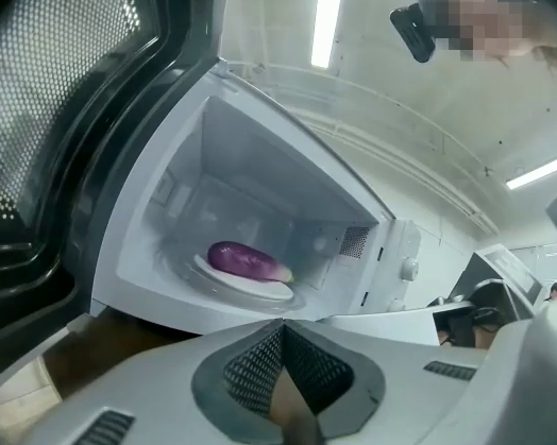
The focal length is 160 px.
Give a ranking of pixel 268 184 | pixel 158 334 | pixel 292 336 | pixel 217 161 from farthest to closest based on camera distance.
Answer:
1. pixel 268 184
2. pixel 217 161
3. pixel 158 334
4. pixel 292 336

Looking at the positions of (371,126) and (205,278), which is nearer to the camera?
(205,278)

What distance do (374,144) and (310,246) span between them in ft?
7.480

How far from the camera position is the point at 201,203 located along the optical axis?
348 mm

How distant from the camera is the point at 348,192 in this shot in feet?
0.640

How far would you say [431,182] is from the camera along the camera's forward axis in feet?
5.911

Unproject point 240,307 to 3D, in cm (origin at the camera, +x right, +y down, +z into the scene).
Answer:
(-4.3, 9.3, 16.1)

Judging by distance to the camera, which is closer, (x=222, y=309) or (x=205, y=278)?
(x=222, y=309)

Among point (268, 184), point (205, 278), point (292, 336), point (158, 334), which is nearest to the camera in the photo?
point (292, 336)

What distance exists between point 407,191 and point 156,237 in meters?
3.111

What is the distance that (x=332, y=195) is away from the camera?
22.3 centimetres

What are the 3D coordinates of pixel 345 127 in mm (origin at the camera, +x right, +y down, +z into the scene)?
(873, -1271, 1887)

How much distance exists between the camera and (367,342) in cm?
5.8

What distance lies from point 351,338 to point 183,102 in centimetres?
19.5

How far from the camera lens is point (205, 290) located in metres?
0.159

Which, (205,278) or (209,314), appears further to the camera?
(205,278)

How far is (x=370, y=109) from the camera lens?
1.964 meters

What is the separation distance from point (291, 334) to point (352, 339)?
0.036 meters

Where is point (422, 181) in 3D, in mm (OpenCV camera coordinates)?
(2124, -669, 1871)

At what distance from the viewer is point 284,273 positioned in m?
0.259

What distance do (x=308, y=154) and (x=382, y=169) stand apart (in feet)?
9.240

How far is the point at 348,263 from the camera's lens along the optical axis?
244 millimetres

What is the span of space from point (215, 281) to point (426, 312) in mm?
190
